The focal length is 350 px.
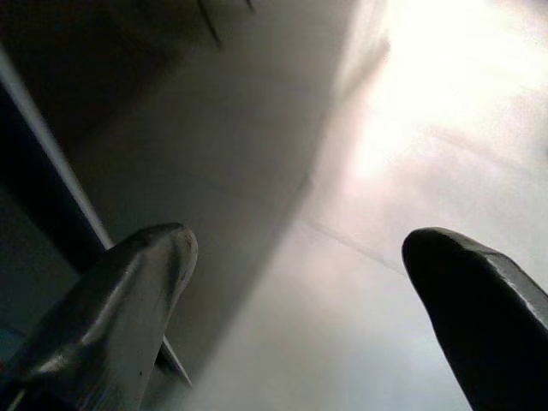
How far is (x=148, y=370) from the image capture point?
7.8 centimetres

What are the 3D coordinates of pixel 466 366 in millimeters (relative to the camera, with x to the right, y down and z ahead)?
(43, 36, 76)

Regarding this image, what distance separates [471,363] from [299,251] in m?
0.766

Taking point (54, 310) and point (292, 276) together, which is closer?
point (54, 310)

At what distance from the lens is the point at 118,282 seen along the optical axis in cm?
6.5

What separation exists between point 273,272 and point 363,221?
0.904 feet

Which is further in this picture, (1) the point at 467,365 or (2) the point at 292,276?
(2) the point at 292,276

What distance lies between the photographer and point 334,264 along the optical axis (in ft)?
2.702

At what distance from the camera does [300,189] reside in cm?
90.0

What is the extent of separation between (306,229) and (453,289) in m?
0.790

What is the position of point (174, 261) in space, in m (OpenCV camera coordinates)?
(-0.027, 0.016, 0.091)

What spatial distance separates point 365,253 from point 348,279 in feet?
0.280

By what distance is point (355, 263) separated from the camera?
0.828 metres

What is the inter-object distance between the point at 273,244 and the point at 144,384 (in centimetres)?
77.0

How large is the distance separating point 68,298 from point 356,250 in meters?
0.826

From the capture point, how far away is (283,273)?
0.803 meters

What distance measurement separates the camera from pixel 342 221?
34.88 inches

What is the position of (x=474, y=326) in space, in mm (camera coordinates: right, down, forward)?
(43, 26, 73)

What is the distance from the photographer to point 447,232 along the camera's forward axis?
0.294ft

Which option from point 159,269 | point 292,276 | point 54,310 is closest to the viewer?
point 54,310

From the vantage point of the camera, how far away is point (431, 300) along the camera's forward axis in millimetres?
89

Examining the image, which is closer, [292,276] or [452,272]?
[452,272]

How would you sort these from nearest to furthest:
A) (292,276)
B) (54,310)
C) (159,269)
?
(54,310)
(159,269)
(292,276)
